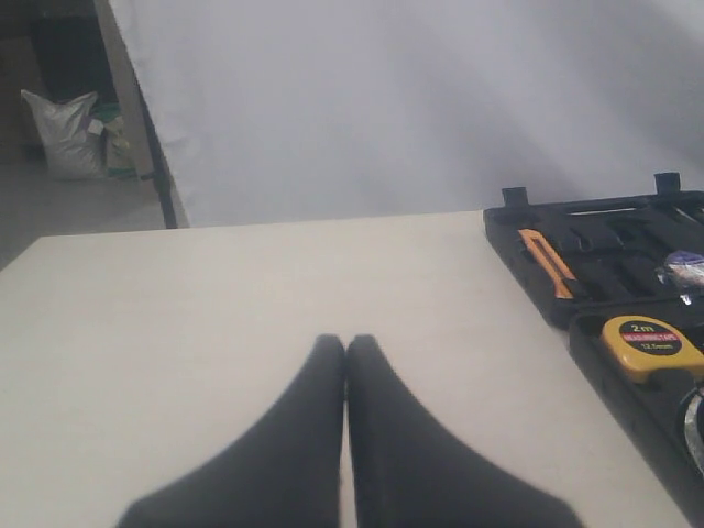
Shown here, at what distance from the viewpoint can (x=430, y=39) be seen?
595mm

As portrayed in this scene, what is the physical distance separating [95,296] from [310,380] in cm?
52.2

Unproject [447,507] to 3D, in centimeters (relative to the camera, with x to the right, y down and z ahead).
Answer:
(1.0, 2.7, 5.5)

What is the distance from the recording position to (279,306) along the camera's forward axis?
1.624 ft

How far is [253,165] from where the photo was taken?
77.9cm

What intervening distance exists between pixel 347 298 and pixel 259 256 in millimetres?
123

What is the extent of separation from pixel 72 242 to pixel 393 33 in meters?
0.445

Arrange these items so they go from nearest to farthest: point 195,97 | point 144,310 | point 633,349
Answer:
point 633,349 < point 144,310 < point 195,97

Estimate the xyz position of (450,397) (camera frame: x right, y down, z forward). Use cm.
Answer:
(7.2, 11.4, 39.1)

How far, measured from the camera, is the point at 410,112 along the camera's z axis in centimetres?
66.8

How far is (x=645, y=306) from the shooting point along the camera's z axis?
1.247ft

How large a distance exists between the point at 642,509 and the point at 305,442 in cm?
32.4

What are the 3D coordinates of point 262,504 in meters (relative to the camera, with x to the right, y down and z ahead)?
(-0.009, 0.027, 0.055)

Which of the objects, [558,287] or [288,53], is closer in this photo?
[558,287]

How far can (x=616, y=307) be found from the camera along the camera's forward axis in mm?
381

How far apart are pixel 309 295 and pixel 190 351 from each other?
0.375 feet

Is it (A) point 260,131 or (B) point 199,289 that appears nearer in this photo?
(B) point 199,289

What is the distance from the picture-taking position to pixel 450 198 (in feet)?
2.464

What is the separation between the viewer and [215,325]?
0.490 m

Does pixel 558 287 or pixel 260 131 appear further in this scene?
pixel 260 131

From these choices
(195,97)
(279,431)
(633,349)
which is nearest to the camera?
(279,431)

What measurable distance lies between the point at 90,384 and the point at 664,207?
0.552 m

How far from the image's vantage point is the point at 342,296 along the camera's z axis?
1.622ft
